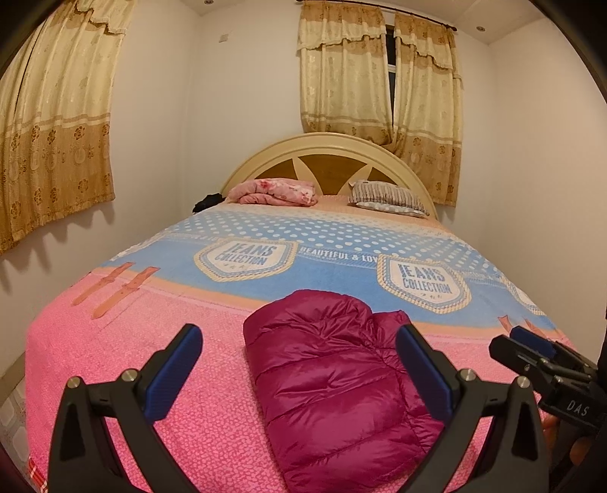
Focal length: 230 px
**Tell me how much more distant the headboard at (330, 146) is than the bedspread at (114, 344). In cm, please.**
143.8 cm

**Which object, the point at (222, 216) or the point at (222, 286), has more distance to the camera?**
the point at (222, 216)

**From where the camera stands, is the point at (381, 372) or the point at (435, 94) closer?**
the point at (381, 372)

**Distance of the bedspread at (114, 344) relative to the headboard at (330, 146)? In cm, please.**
191.9 cm

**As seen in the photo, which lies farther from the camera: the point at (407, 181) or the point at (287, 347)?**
the point at (407, 181)

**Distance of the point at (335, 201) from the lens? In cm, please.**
173.7 cm

